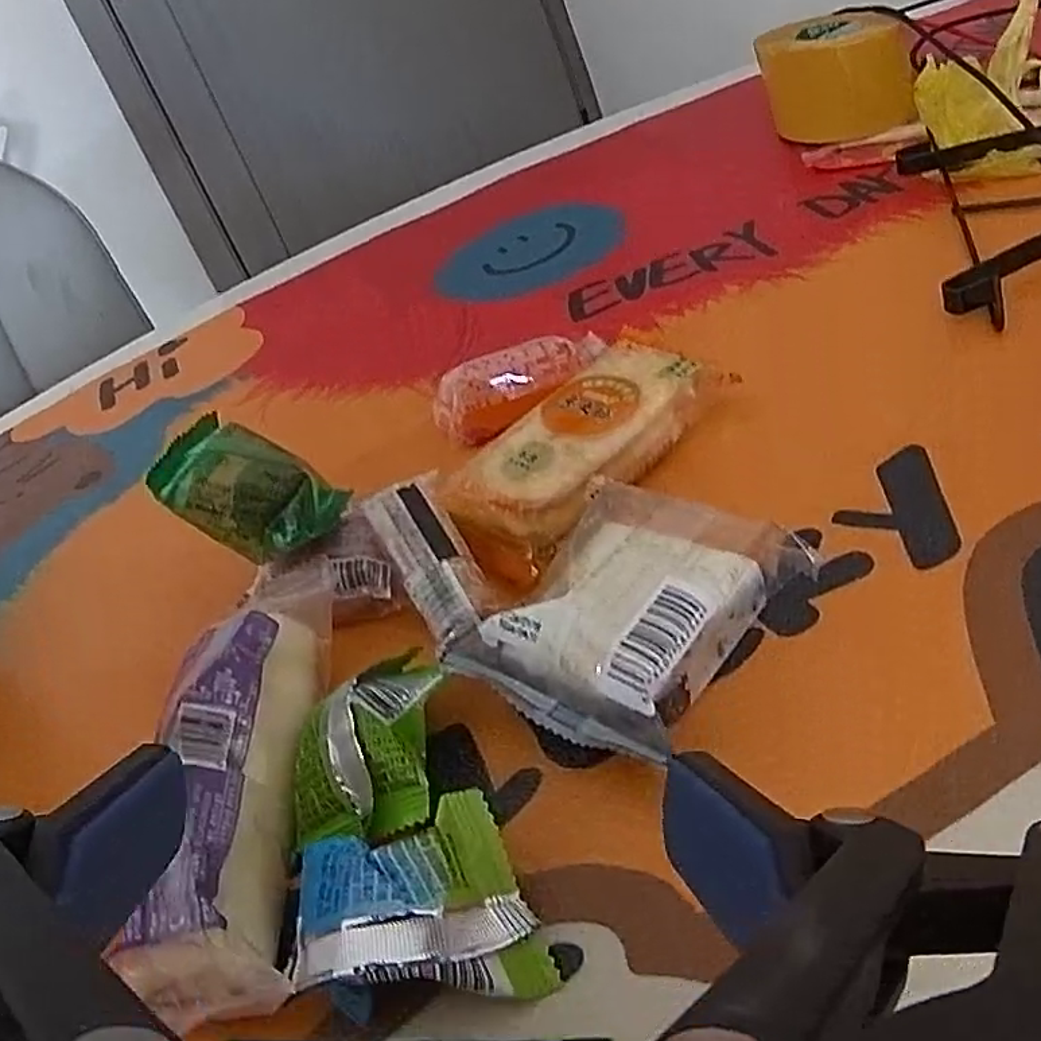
<question>If the wrist turned the camera toward the green packet at column 229, row 481, would it be turning right or left? Answer in JSON.</question>
<answer>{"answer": "left"}</answer>
<question>After turning this image 90 degrees to the left, is the green packet at column 229, row 481 in the bottom or top half? Answer in JSON.</question>
<answer>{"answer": "bottom"}</answer>
